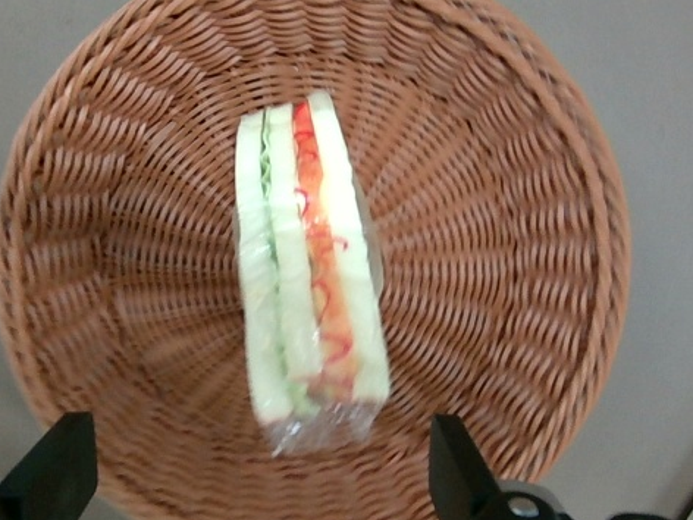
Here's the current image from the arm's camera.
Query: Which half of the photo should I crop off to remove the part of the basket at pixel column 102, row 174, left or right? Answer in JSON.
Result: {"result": "left"}
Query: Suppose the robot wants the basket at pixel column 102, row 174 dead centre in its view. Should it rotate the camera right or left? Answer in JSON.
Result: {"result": "left"}
